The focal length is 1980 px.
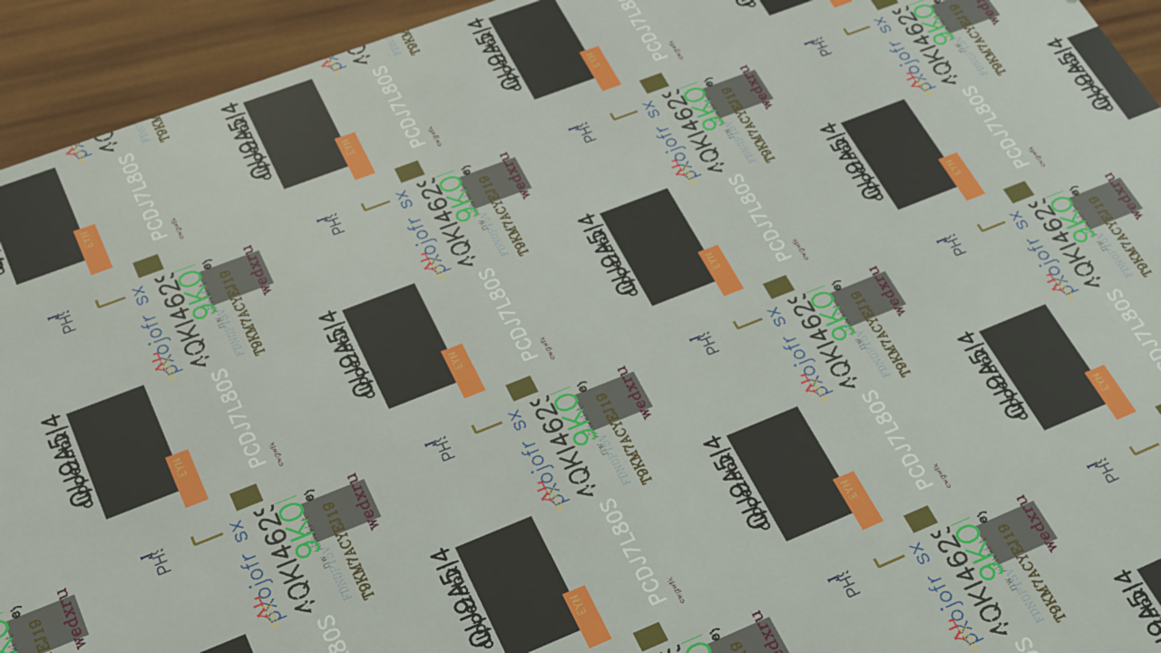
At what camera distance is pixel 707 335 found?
1.178 feet

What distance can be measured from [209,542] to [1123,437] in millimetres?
160

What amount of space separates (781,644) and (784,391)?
1.90 inches

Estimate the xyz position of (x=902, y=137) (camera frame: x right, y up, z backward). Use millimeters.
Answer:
(62, 37, -383)

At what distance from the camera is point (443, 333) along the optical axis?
358 mm

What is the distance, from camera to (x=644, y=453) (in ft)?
1.136

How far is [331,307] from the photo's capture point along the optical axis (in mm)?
360

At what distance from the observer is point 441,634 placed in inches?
12.91

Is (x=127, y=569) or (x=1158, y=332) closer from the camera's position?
(x=127, y=569)

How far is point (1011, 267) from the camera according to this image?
1.208 feet

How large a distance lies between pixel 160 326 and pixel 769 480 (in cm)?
11.3

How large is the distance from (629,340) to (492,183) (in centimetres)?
4.3

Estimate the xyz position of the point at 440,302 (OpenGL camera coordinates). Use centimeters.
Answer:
(-2.6, 0.4, -36.1)

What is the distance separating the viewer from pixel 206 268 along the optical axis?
1.194 feet

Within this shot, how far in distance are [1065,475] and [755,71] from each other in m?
0.102

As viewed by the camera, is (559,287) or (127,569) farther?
(559,287)

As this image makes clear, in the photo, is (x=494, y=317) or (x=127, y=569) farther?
(x=494, y=317)

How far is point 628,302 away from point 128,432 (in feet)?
0.302

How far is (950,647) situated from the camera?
32.9 centimetres

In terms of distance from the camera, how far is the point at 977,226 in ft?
1.223

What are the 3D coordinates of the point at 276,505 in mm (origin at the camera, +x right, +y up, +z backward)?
(-52, -31, -339)
